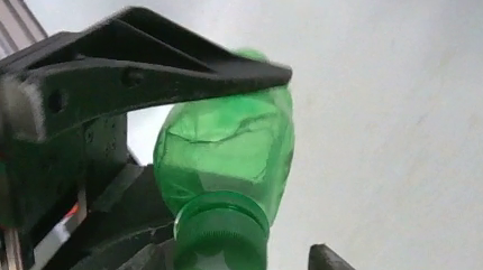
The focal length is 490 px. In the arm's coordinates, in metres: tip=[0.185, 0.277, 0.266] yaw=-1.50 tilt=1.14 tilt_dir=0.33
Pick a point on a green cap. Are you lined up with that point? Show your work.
Green cap: at (218, 234)
Going straight down, the gripper lands at: (235, 253)
Offset right in the picture: about -0.001 m
Offset up in the picture: about 0.005 m
Picture right, in the arm's axes = (cos(yaw), sin(yaw)) = (cos(-1.50), sin(-1.50)) = (0.071, -0.997)
Picture up, in the arm's axes = (-sin(yaw), cos(yaw)) = (0.997, 0.071)
Move = offset right * picture right + offset up * picture up = -0.001 * (0.071, -0.997) + 0.005 * (0.997, 0.071) = (0.005, 0.001) m
Target = tip + move = (0.185, 0.277) + (0.005, 0.001) = (0.190, 0.278) m
Distance to move = sqrt(0.005^2 + 0.001^2) = 0.005 m
Lined up (within 0.02 m)? 0.005 < 0.02, so yes
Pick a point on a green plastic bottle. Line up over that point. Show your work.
Green plastic bottle: at (225, 138)
Going straight down, the gripper lands at: (235, 253)
Offset right in the picture: about -0.017 m
Offset up in the picture: about 0.045 m
Picture right, in the arm's axes = (cos(yaw), sin(yaw)) = (cos(-1.50), sin(-1.50)) = (0.071, -0.997)
Picture up, in the arm's axes = (-sin(yaw), cos(yaw)) = (0.997, 0.071)
Move = offset right * picture right + offset up * picture up = -0.017 * (0.071, -0.997) + 0.045 * (0.997, 0.071) = (0.044, 0.020) m
Target = tip + move = (0.185, 0.277) + (0.044, 0.020) = (0.229, 0.297) m
Distance to move = sqrt(0.044^2 + 0.020^2) = 0.048 m
Lined up before moving (within 0.02 m)? 0.048 >= 0.02, so no
